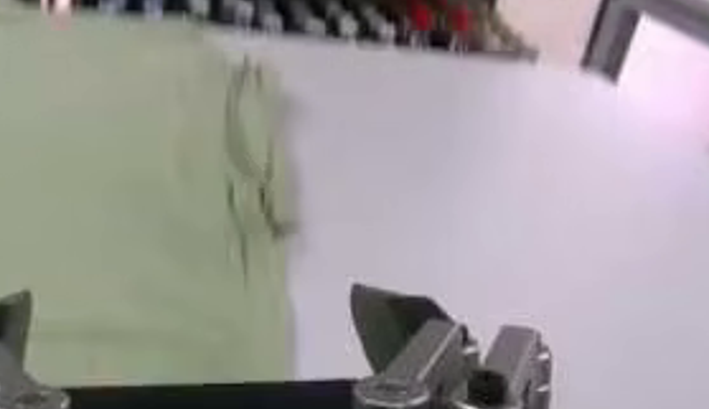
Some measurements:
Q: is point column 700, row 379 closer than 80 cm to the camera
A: Yep.
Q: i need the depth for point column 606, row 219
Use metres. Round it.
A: Somewhere near 0.60 m.
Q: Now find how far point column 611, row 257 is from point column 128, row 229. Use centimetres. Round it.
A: Somewhere around 30 cm.
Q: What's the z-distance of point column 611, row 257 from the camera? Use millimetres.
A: 561 mm from the camera.
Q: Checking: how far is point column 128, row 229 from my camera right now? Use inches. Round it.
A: About 18 in.
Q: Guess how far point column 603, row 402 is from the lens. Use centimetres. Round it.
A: Depth: 44 cm.
